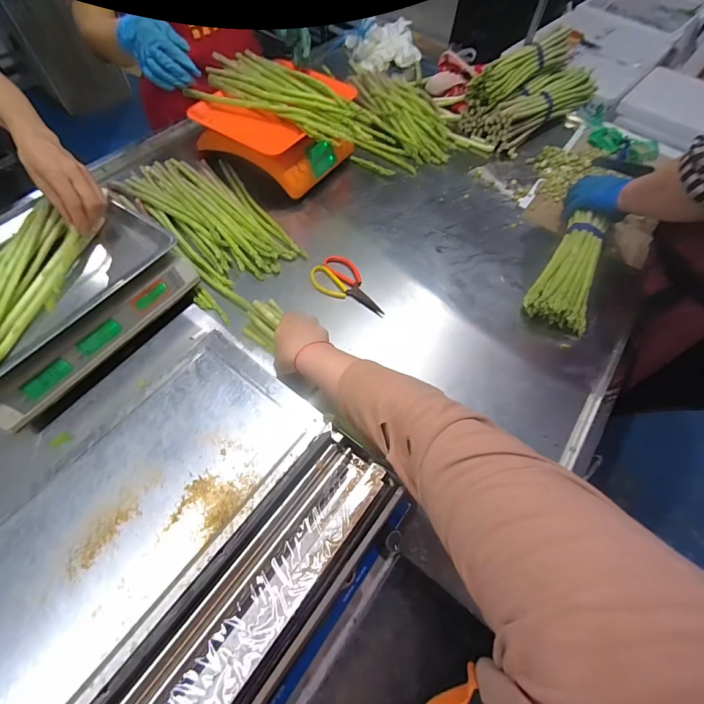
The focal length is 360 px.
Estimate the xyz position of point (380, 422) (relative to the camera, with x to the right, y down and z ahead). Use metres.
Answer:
(0.027, 0.067, 0.340)

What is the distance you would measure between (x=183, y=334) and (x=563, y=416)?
619 millimetres

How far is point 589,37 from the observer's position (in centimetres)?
140.8

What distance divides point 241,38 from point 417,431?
104.3 cm

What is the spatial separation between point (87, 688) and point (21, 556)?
0.116 meters

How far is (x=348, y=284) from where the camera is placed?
25.91 inches

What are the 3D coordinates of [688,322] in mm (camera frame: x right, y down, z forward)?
(525, -45, 556)

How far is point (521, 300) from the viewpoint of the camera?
64.5 centimetres

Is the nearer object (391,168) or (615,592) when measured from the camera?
(615,592)

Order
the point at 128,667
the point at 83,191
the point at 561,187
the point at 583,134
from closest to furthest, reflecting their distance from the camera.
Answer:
the point at 128,667, the point at 83,191, the point at 561,187, the point at 583,134

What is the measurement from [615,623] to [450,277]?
0.611 m

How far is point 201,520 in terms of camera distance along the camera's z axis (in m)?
0.313

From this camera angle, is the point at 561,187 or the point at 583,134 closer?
the point at 561,187

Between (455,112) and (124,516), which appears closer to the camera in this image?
(124,516)

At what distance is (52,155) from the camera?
471 millimetres

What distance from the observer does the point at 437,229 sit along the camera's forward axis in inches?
29.10

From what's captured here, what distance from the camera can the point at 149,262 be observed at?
52.6 cm

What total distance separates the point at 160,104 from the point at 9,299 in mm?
720

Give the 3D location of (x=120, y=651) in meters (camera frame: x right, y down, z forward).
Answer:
(-0.175, 0.226, 0.268)

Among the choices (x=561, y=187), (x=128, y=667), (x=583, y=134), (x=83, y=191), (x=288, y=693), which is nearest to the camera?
(x=128, y=667)

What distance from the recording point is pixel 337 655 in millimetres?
325

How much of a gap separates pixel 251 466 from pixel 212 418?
64 mm

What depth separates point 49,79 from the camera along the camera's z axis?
73.92 inches
